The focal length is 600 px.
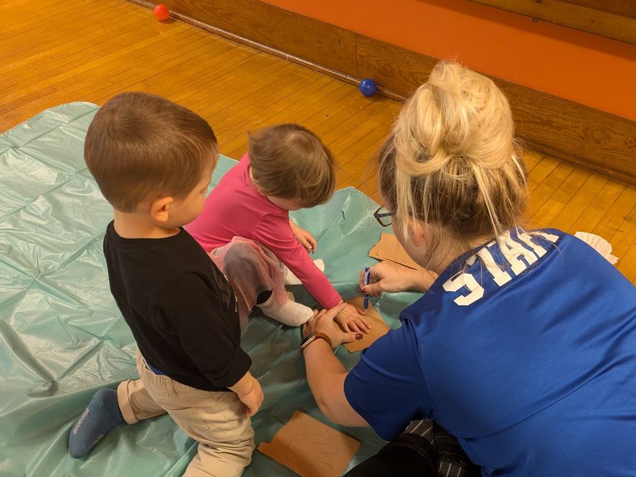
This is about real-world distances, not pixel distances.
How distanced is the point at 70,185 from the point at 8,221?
0.78 feet

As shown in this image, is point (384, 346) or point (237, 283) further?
point (237, 283)

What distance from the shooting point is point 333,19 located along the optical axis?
271 centimetres

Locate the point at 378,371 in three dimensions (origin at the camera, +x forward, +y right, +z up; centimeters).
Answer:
(99, 10, -22)

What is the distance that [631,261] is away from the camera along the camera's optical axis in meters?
1.91

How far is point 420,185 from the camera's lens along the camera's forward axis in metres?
0.86

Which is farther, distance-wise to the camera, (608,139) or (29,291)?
(608,139)

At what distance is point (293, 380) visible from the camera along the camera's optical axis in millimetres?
1549

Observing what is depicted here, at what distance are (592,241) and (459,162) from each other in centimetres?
133

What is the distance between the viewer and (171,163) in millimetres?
948

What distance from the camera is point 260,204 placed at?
1446 mm

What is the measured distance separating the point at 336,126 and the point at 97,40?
4.70 feet

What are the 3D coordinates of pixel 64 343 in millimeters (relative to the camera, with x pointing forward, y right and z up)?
(1637, -674, -282)

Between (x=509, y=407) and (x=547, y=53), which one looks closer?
(x=509, y=407)

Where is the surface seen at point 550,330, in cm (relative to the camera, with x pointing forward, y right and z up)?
(82, 33, -13)

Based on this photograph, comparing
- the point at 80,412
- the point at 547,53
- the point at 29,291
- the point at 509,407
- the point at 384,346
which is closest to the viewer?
the point at 509,407

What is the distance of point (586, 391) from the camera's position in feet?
2.60

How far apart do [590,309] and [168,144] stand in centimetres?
68

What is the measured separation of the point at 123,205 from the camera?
38.1 inches

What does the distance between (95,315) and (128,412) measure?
1.30 ft

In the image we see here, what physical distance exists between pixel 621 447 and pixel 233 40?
111 inches

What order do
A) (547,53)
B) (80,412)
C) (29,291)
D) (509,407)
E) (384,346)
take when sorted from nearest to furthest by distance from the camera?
1. (509,407)
2. (384,346)
3. (80,412)
4. (29,291)
5. (547,53)

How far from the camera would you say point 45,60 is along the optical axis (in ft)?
9.76
